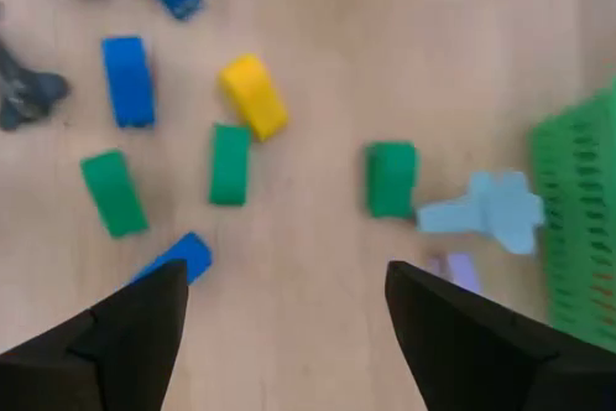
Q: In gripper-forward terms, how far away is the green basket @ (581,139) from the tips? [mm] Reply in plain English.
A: Depth-wise, along the approach, the green basket @ (581,139) lies in front of the fingers by 91 mm.
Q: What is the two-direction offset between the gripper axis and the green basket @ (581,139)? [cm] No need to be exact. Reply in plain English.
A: In the tool frame, pointing the fingers straight at the green basket @ (581,139) calls for a shift of 14 cm right and 2 cm up.
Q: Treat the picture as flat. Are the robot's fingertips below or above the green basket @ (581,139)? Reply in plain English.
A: In the picture, the robot's fingertips are below the green basket @ (581,139).
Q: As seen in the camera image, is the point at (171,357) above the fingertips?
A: No.
